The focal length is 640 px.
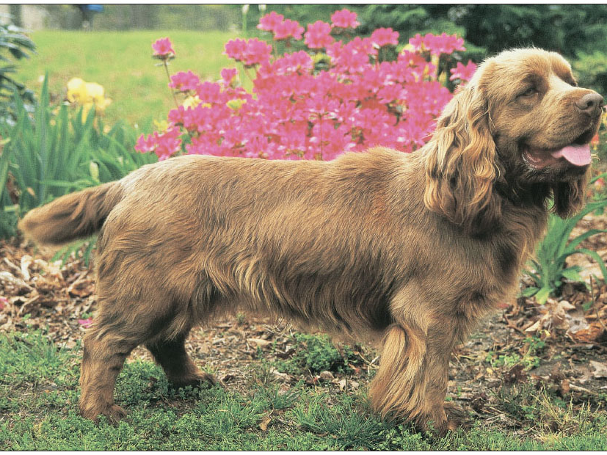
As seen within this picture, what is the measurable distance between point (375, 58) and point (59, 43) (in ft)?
34.3

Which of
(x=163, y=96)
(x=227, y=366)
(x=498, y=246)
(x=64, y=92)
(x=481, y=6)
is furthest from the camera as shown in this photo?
(x=163, y=96)

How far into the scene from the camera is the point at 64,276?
5.15 m

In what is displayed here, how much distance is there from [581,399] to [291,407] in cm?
171

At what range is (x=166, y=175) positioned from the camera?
3221mm

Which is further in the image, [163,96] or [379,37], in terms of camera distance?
[163,96]

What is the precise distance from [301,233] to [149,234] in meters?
0.74

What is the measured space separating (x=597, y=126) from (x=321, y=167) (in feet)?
4.25

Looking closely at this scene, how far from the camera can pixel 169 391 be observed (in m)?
3.67

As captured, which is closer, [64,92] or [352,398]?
[352,398]

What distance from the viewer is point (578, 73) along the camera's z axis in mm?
7086

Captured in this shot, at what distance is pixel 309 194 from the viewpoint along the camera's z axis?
316 centimetres

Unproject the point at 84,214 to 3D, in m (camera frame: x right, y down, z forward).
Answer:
(-1.14, -0.07, 3.32)

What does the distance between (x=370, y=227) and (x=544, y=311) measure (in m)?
2.06

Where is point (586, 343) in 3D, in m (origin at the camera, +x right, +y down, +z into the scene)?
(1.87, 0.76, 4.18)

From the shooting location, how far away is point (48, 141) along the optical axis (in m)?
5.46

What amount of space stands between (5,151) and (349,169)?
3529 mm

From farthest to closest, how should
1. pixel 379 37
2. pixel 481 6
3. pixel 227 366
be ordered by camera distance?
pixel 481 6, pixel 379 37, pixel 227 366

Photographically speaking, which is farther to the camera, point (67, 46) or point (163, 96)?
point (67, 46)

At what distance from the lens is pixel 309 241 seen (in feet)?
10.2

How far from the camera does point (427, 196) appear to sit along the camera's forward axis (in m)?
2.89

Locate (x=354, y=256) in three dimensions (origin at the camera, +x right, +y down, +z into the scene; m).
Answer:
(0.25, 0.14, 3.10)

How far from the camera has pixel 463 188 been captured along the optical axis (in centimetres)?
285
